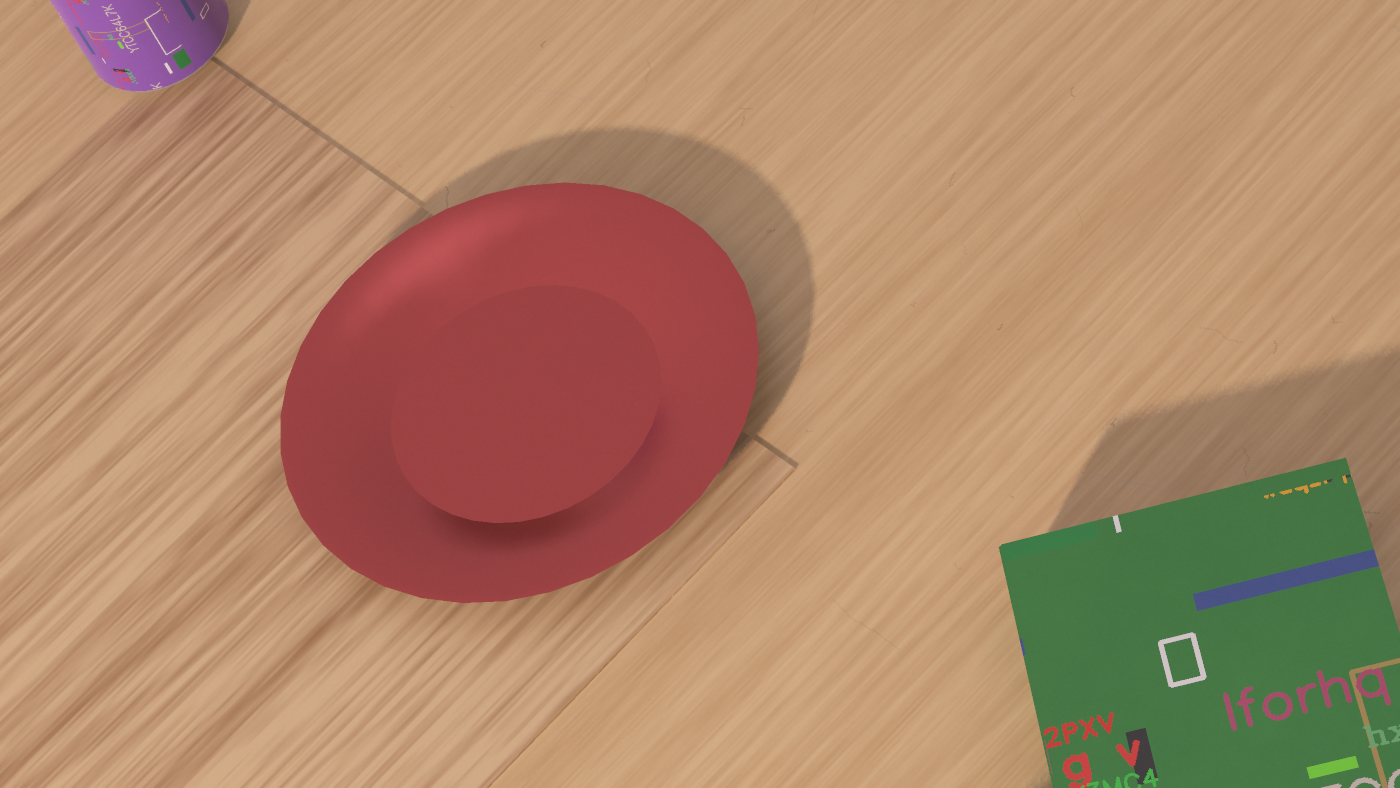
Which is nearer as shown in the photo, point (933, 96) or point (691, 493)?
point (691, 493)

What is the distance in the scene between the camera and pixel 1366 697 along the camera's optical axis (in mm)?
1084

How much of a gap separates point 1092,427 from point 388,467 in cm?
27.7

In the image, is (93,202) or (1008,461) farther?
(93,202)

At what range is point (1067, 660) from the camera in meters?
1.120

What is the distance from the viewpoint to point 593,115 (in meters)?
1.355

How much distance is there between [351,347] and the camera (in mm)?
1302

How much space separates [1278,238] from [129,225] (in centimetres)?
48.9

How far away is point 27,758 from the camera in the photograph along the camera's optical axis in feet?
4.088

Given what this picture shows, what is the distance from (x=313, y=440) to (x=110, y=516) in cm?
9.3

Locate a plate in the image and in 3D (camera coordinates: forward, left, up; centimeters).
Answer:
(519,392), at (127.8, 7.1, 0.1)

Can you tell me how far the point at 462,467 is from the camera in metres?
1.265

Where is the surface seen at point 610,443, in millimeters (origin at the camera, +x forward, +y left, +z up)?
(1254, 35, -19)

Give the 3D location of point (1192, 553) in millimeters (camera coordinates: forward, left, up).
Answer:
(1130, -172, -56)

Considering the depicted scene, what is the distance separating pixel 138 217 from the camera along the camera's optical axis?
1386 millimetres

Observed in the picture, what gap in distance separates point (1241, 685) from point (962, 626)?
0.119m

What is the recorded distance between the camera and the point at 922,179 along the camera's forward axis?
1.293 meters
